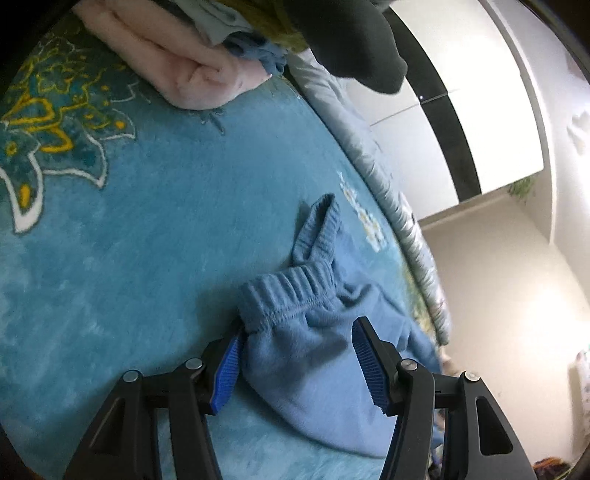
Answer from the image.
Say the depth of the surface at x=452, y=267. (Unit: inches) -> 103.9
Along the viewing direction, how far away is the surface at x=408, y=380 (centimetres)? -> 6.7
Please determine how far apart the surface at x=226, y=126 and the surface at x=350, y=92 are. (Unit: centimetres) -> 170.8
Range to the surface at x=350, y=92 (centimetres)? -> 134.9
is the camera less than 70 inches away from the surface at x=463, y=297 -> No.
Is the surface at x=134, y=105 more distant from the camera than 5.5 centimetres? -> Yes.
